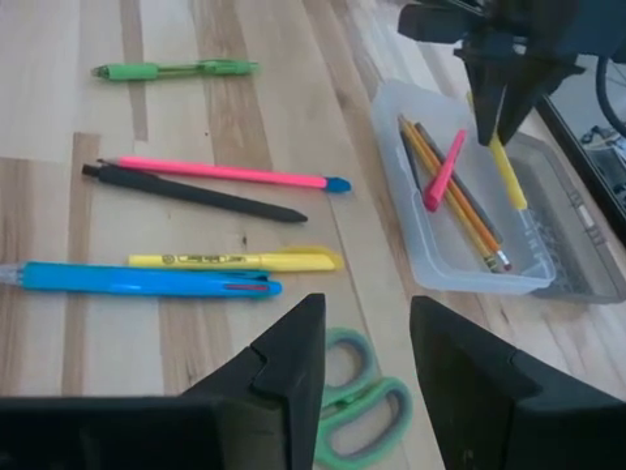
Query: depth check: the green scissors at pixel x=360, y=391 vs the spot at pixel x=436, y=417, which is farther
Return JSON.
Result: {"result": "green scissors at pixel x=360, y=391"}
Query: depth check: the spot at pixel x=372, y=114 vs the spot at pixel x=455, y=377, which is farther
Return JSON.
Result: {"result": "spot at pixel x=372, y=114"}
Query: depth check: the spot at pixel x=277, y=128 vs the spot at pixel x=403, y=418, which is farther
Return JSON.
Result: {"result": "spot at pixel x=277, y=128"}
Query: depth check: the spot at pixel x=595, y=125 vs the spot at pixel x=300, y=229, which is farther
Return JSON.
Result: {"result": "spot at pixel x=595, y=125"}
